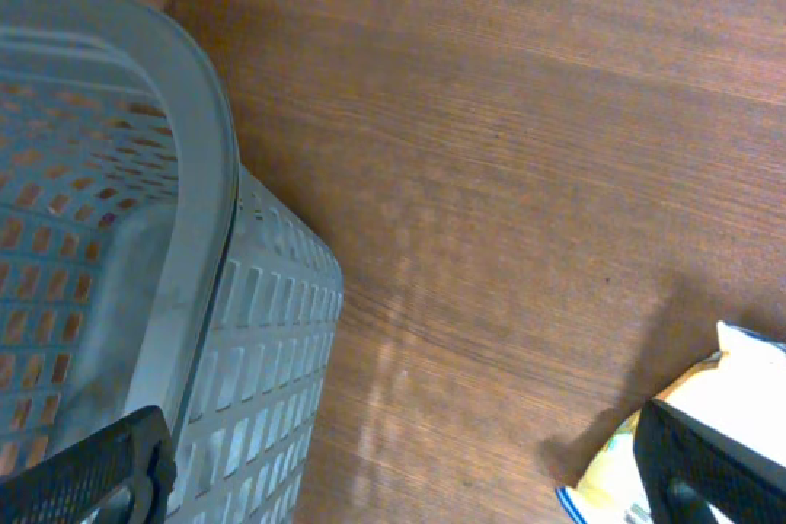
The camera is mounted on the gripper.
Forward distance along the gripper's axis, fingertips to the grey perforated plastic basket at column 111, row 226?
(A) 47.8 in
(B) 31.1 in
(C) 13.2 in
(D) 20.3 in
(C)

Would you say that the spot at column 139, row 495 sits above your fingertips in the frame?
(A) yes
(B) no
(B)

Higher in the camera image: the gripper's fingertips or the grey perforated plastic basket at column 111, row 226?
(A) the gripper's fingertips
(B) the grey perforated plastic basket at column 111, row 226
(B)

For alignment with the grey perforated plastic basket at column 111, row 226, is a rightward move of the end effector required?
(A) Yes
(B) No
(B)

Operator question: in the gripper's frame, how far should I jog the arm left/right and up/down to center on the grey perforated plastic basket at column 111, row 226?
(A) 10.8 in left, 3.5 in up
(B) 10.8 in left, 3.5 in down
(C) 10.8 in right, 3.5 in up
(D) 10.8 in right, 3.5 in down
(B)

